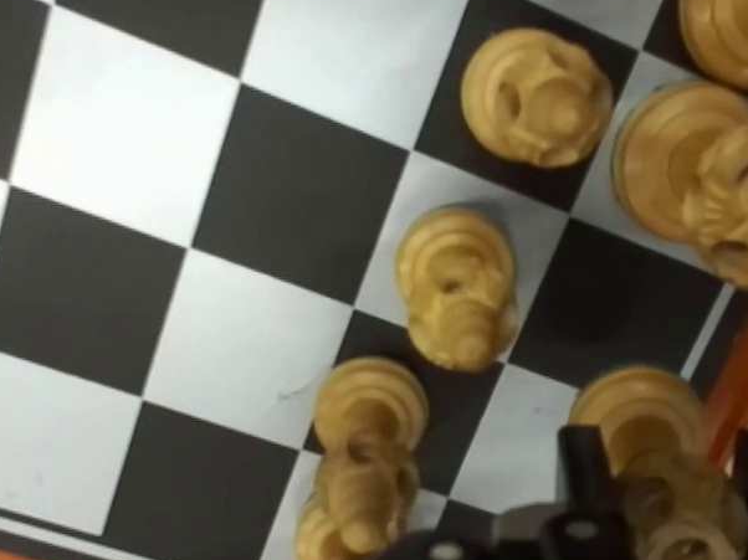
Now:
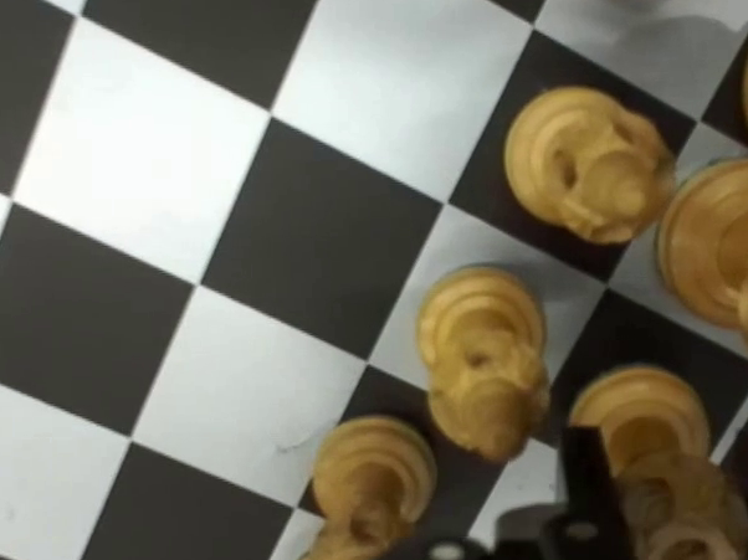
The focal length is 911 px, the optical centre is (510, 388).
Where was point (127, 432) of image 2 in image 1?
[138, 392]
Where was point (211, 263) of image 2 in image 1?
[200, 227]
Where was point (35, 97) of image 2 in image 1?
[21, 85]
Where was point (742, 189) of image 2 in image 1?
[686, 110]
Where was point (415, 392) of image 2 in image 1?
[399, 330]
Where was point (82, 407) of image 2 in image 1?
[95, 373]
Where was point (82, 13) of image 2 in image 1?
[56, 1]
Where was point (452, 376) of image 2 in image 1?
[426, 302]
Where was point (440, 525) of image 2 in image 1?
[437, 456]
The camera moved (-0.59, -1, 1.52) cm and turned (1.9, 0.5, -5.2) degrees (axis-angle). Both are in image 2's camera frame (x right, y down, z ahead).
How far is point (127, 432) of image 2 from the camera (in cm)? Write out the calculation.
Match in image 1: (138, 392)
Lens distortion: small
Without the rotation = (138, 392) rotated by (-1.9, -0.5, 5.2) degrees = (128, 388)
Shift in y = 388 - 432 = -44 px
Pixels from centre = 388 - 388 = 0 px
Depth = (focal length * move down - pixels from centre * move ahead) / shift = (911 * (-1) - 0 * 1.52) / (-44) = (-911 - 0) / (-44) = -911 / (-44) = 20.7 cm
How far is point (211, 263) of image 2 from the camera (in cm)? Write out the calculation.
Match in image 1: (200, 227)
Lens distortion: small
Without the rotation = (200, 227) rotated by (-1.9, -0.5, 5.2) degrees = (207, 230)
Shift in y = 230 - 263 = -33 px
Pixels from centre = 230 - 388 = -158 px
Depth = (focal length * move down - pixels from centre * move ahead) / shift = (911 * (-1) - (-158) * 1.52) / (-33) = (-911 - (-240.16)) / (-33) = -670.84 / (-33) = 20.3 cm
